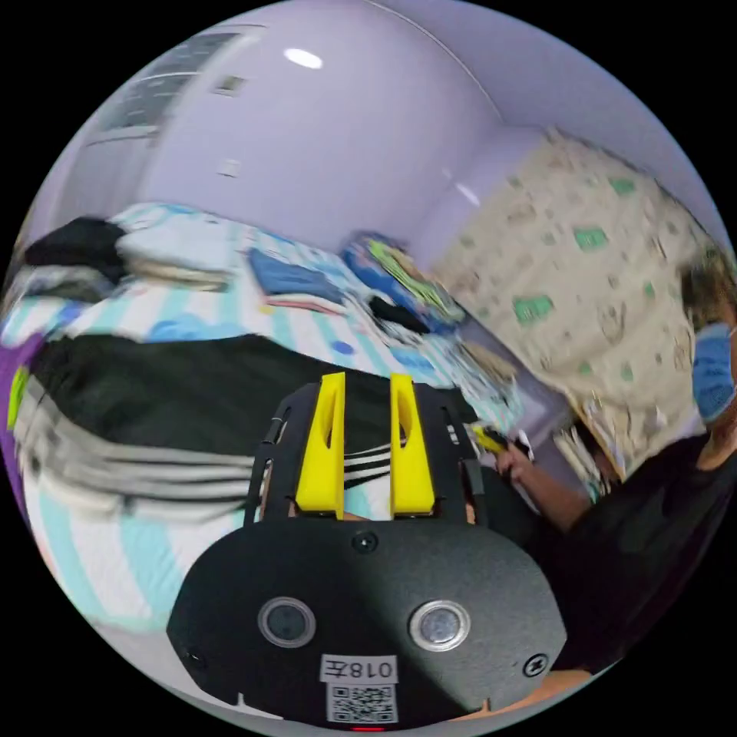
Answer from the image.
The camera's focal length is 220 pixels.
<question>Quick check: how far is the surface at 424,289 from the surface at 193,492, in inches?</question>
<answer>55.3 inches</answer>
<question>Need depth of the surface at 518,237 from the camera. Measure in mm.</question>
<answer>1179 millimeters</answer>
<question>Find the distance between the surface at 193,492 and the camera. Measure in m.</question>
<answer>0.190 meters</answer>
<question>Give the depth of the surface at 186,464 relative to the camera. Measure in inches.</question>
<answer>8.0 inches</answer>
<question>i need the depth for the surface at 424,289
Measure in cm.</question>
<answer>128.0 centimeters</answer>
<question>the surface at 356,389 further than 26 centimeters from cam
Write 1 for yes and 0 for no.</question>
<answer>1</answer>
